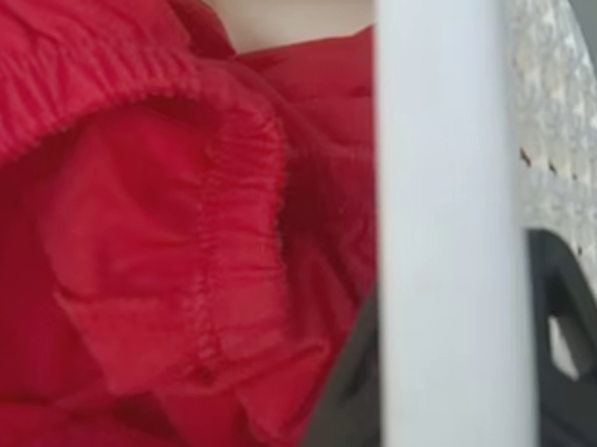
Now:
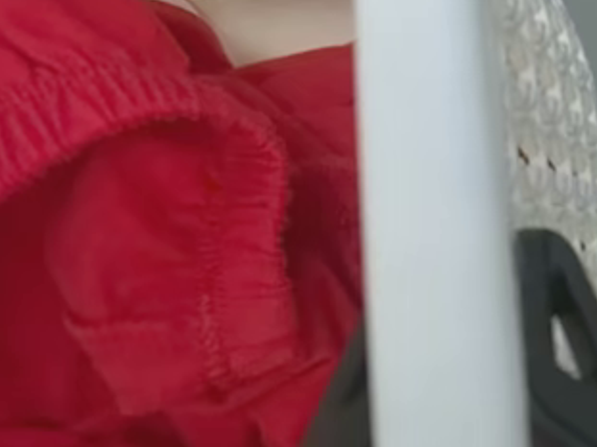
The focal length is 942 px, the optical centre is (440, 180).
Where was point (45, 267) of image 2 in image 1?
moved
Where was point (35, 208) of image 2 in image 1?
moved
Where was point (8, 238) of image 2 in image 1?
moved
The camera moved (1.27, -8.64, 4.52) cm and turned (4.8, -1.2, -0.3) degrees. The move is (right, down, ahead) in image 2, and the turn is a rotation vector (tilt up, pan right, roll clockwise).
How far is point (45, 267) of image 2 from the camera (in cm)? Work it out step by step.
Match in image 1: it moved, so can't triangulate
Estimated depth ≈ 15.4 cm
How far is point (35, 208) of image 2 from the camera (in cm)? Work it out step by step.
Match in image 1: it moved, so can't triangulate
Estimated depth ≈ 15.0 cm
